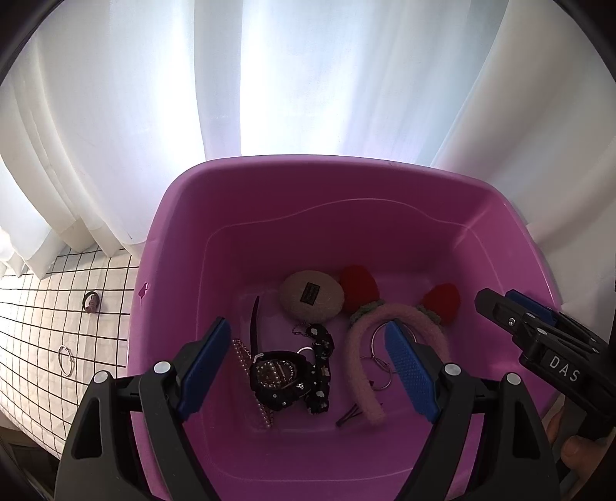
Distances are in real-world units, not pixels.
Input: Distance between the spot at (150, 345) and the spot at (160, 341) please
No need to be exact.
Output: 1 cm
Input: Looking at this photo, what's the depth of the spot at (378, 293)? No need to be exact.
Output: 30 cm
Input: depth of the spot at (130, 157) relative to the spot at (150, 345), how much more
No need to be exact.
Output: 8 cm
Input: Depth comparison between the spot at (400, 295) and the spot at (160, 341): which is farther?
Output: The spot at (400, 295)
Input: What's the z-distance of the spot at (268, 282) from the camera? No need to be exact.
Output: 30 cm
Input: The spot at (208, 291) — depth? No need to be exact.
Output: 20 cm
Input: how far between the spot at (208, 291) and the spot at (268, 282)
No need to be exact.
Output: 12 cm
